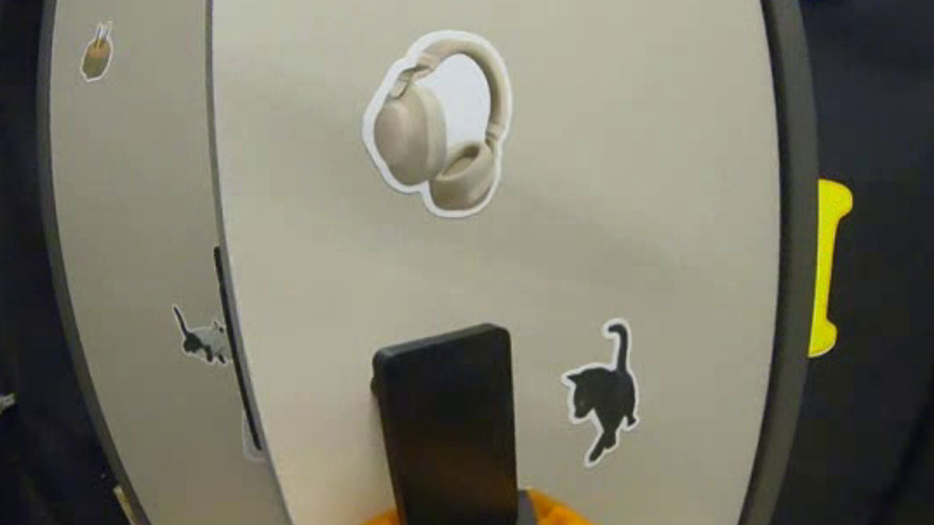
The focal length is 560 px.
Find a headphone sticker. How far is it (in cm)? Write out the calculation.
Position in the image: (437, 166)
Endpoints: (366, 108), (506, 134)
Span in pixels = √((506 − 366)² + (134 − 108)²) = 142 px
Real span ≈ 3.5 cm
Depth = focal length × real span / span in pixels = 560 × 3.5 / 142 = 13.8 cm
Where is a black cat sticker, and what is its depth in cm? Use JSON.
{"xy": [607, 400], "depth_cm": 15.5}
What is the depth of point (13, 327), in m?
0.394
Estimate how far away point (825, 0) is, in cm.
36.7
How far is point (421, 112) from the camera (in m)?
0.127
